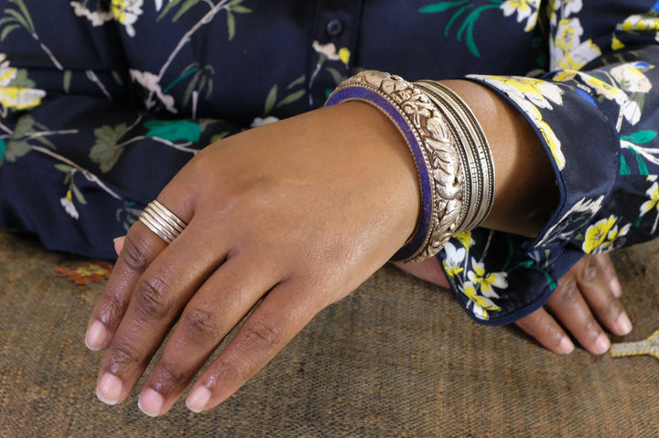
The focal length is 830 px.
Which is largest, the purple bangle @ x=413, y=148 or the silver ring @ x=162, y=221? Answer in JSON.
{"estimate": "purple bangle"}
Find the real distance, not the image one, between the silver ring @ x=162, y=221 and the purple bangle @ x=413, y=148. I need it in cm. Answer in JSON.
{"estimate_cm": 11.8}
